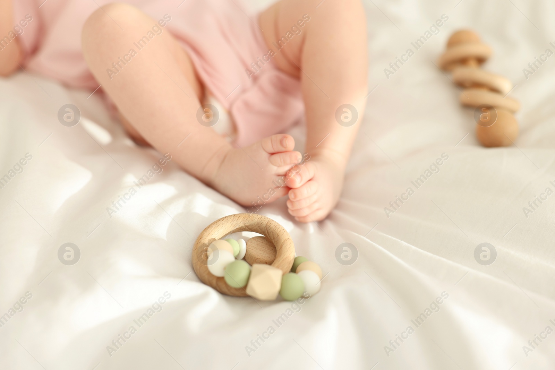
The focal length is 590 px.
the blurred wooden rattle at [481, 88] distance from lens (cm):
57
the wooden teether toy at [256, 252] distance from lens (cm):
41
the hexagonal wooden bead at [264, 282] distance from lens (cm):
37
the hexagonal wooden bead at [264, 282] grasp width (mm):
21
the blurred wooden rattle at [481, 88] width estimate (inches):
2
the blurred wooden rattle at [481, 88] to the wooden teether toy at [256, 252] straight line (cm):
30
